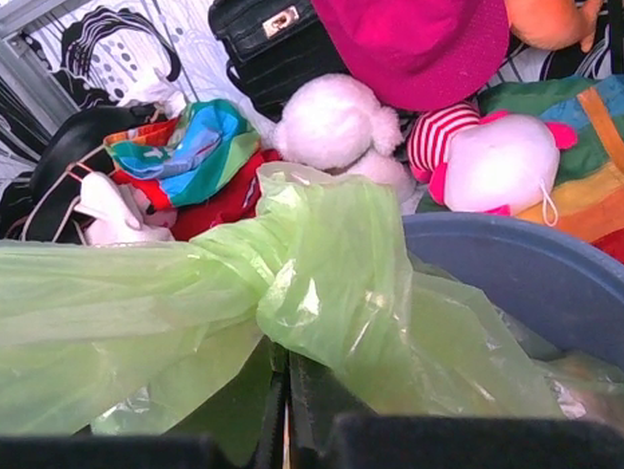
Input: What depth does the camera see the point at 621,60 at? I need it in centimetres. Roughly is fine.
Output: Estimated at 63 centimetres.
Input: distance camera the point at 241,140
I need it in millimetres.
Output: Maybe 736 millimetres.
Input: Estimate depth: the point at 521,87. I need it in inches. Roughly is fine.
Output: It's 25 inches away.
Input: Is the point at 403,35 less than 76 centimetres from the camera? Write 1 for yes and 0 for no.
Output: 1
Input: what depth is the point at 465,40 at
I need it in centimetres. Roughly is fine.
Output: I'd estimate 53 centimetres.
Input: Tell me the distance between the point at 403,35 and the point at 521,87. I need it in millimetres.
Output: ~217 millimetres
